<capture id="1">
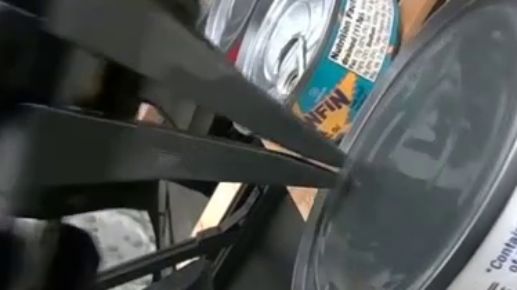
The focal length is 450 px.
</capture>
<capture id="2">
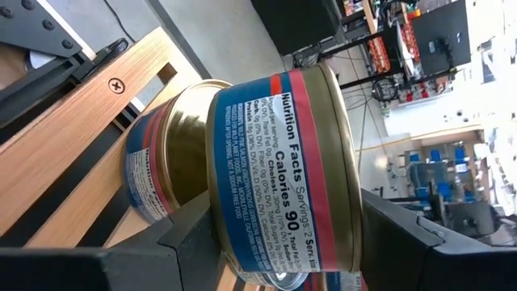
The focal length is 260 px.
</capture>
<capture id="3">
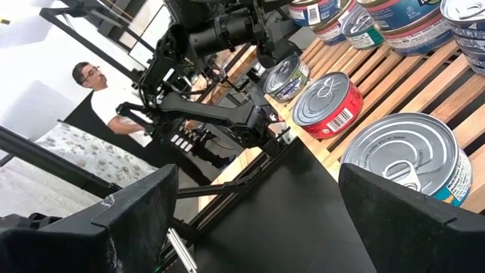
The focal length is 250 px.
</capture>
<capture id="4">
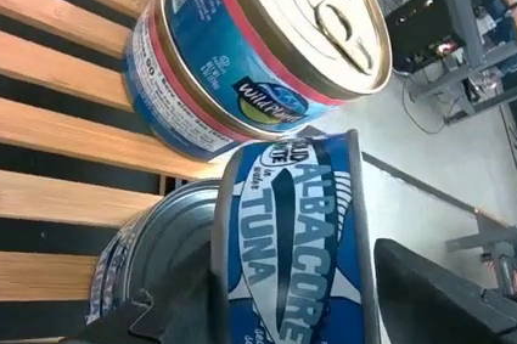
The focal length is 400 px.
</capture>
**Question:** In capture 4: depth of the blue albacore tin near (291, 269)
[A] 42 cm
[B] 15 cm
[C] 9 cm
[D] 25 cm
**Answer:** C

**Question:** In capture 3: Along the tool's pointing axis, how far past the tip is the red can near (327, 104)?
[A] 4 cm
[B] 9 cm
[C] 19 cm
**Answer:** C

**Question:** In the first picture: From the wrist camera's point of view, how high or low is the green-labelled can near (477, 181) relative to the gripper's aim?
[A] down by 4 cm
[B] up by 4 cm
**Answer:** B

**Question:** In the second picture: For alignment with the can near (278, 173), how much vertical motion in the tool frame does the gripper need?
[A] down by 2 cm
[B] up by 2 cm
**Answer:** B

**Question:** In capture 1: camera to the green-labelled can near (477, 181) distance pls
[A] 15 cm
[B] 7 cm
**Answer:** B

